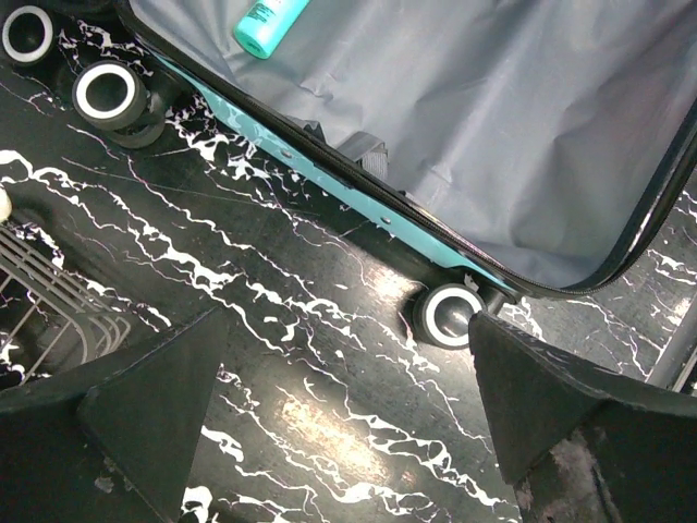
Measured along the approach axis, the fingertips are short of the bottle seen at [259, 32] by 30 cm.
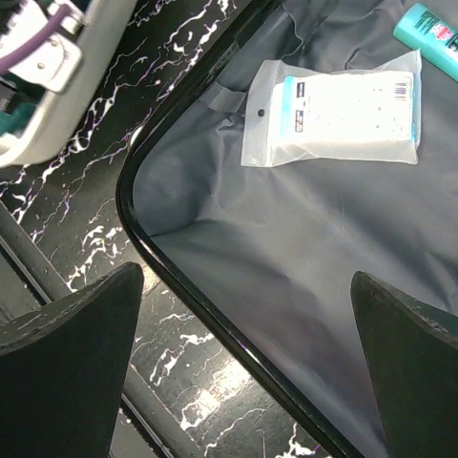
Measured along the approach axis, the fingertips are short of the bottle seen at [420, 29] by 31 cm.
